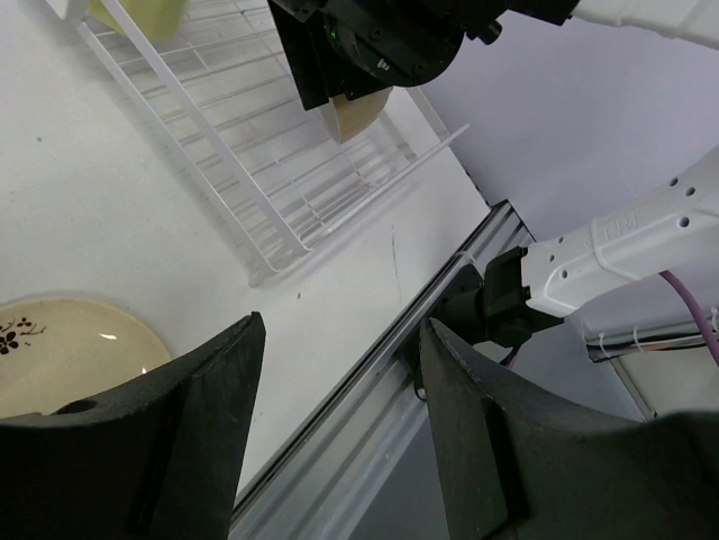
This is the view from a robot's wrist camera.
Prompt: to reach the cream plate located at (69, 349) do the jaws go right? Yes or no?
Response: no

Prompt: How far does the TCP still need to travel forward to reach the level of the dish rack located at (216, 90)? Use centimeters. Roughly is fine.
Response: 35cm

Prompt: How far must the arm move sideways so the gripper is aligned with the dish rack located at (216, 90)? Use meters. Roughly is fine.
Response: 0.15m left

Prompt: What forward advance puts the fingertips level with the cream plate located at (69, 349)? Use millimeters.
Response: 72mm

